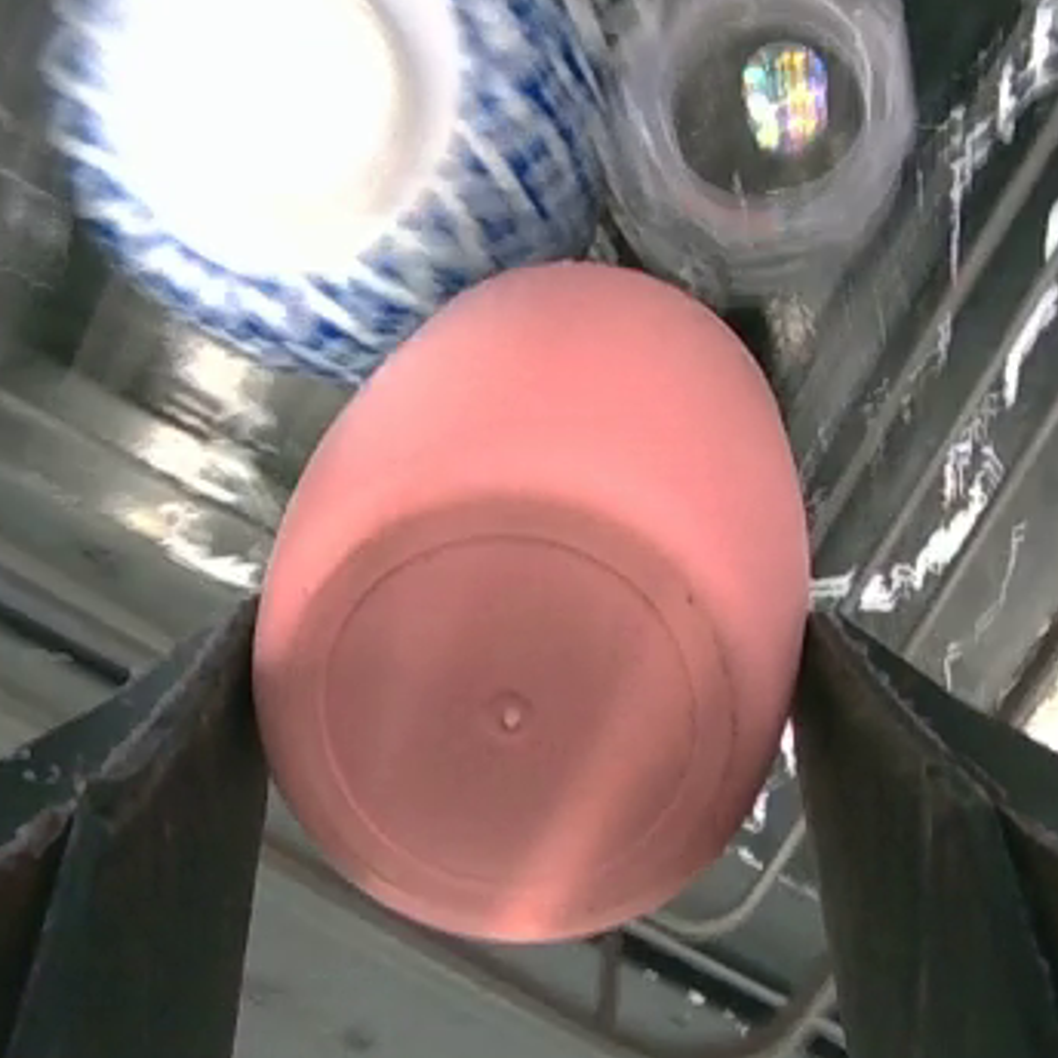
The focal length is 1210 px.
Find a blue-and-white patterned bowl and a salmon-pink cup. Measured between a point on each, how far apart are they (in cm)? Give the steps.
Blue-and-white patterned bowl: pixel (321, 81), depth: about 21.6 cm
Salmon-pink cup: pixel (533, 610), depth: about 11.5 cm
Offset in the image plane: about 9.3 cm
Depth offset = 21.6 - 11.5 = 10.1 cm
Distance = sqrt(offset in the image plane^2 + depth offset^2) = sqrt(9.3^2 + 10.1^2) = 13.7 cm
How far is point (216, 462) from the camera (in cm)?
31.5
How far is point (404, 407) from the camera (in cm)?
12.6
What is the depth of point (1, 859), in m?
0.074
